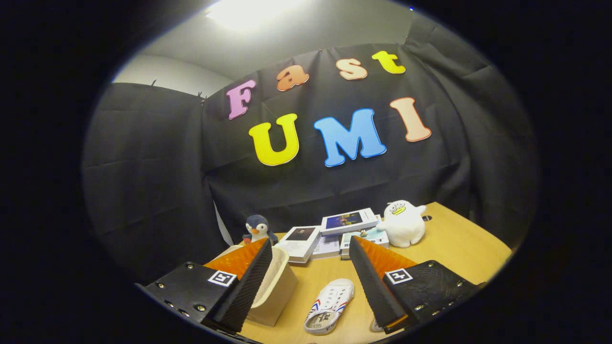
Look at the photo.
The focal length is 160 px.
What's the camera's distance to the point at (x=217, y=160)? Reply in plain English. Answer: That's 106.4 cm.
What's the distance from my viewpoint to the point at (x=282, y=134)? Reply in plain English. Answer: That's 92.0 cm.
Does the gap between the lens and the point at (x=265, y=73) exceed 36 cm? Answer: Yes
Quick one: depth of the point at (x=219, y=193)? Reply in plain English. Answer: About 107.9 cm.
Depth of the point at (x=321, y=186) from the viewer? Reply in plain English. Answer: The point at (x=321, y=186) sits about 90.9 cm away.
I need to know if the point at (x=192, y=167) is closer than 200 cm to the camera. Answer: Yes
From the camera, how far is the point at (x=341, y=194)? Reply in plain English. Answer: It's about 88.5 cm away.
